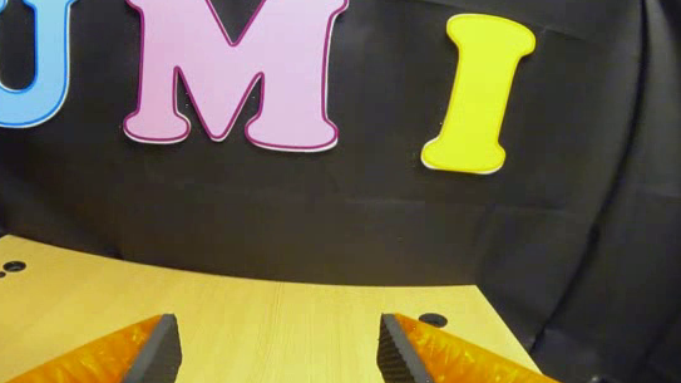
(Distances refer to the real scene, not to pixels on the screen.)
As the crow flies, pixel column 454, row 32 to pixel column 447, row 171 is 26.4 centimetres.
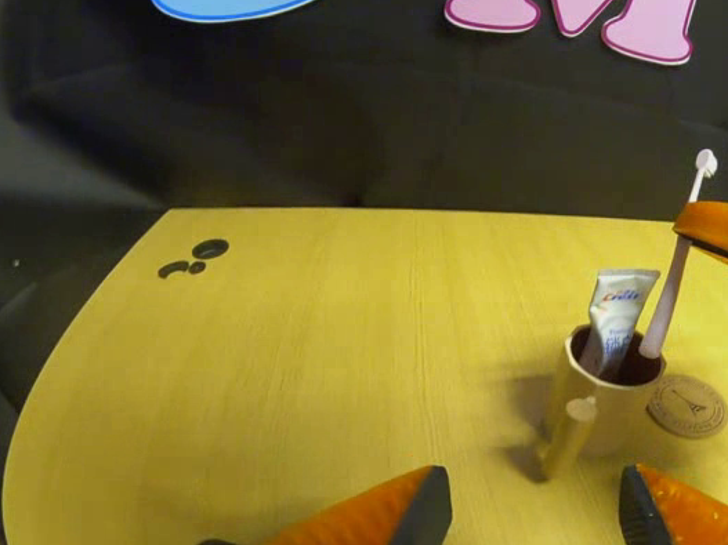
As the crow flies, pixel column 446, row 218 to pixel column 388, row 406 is 39.2 centimetres.
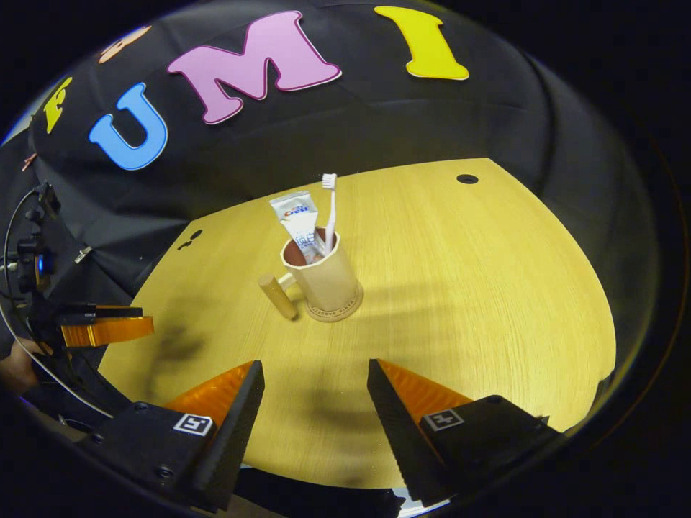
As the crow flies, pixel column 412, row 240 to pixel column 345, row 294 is 16.1 centimetres.
